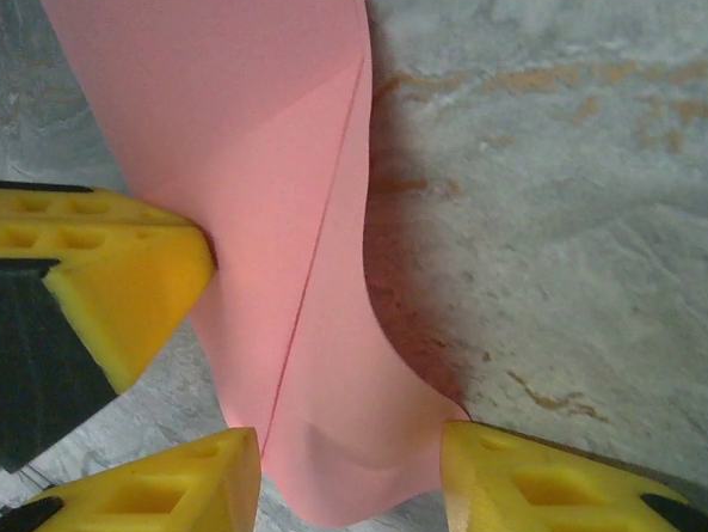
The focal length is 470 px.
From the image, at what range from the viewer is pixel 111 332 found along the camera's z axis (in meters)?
0.10

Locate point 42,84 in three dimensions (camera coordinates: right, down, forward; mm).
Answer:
(-104, -60, 152)

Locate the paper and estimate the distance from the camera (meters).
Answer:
(272, 163), 0.098 meters

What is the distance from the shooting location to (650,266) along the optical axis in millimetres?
62

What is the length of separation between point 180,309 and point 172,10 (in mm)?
68

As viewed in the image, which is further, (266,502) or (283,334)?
(266,502)

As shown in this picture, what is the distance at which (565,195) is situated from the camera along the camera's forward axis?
0.07 m

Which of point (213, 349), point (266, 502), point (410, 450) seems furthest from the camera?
point (266, 502)

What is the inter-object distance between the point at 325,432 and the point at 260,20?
0.09 m

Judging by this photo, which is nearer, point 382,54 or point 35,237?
point 382,54

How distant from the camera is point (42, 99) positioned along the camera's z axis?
0.16 metres

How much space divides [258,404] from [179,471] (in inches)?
2.46

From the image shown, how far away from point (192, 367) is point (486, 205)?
0.409 feet

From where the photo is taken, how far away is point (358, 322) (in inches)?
3.79

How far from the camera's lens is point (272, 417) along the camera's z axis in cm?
13.0

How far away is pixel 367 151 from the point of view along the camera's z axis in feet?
0.27

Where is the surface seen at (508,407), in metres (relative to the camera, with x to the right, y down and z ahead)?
(0.028, 0.026, 0.085)

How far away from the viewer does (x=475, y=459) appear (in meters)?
0.07
